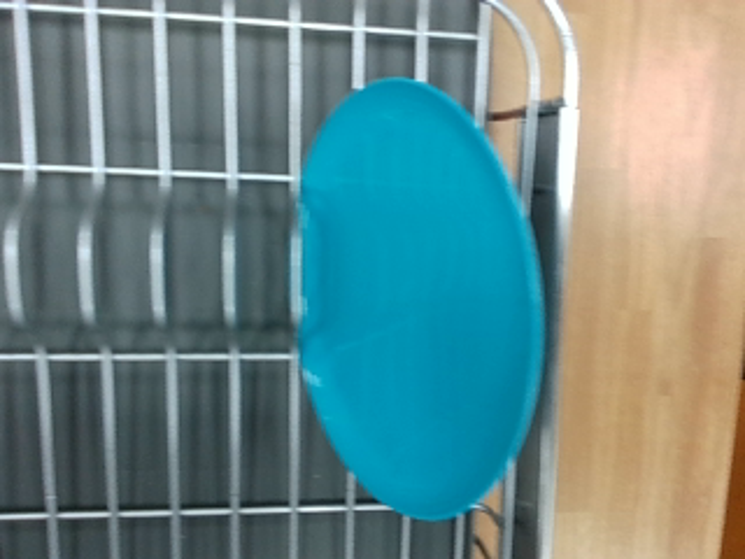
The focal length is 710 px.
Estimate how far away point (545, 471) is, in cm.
31.9
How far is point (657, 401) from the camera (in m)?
0.45
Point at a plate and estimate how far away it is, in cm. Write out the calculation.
Location: (422, 324)
Edge pixels: (422, 85), (422, 518)
Size in the image = 518 - 85 = 433 px
True size: about 17.0 cm
Distance = focal length * true size / size in the image = 710 * 17.0 / 433 = 27.9 cm
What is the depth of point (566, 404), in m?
0.44
